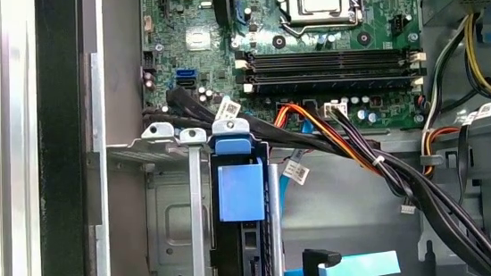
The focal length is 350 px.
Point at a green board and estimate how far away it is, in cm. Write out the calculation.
Location: (191, 29)
Edges: (143, 34), (411, 34)
Span in the image = 411 - 143 = 268 px
True span: about 23.7 cm
Distance = focal length * true span / span in the image = 350 * 23.7 / 268 = 31.0 cm
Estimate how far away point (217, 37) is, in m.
0.309
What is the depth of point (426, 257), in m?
0.262
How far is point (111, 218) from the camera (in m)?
0.219
